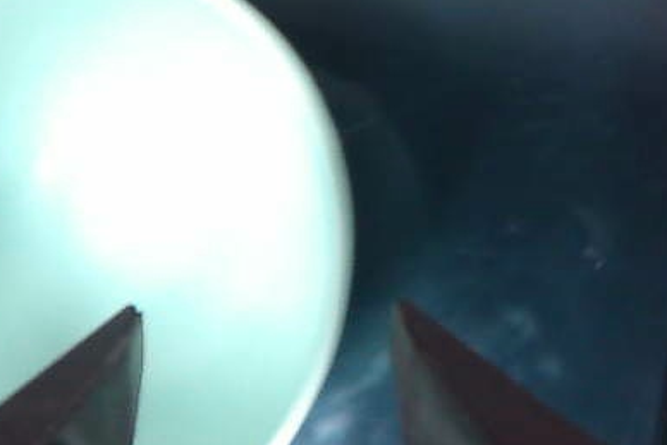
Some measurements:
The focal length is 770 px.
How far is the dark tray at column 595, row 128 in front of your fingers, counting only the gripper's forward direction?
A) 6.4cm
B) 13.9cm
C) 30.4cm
A)
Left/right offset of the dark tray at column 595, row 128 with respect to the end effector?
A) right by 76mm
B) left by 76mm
A)
